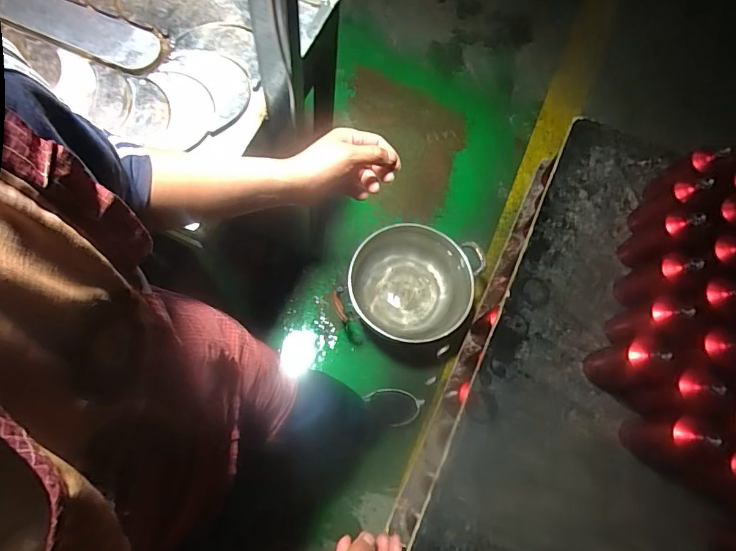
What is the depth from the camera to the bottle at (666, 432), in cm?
87.9
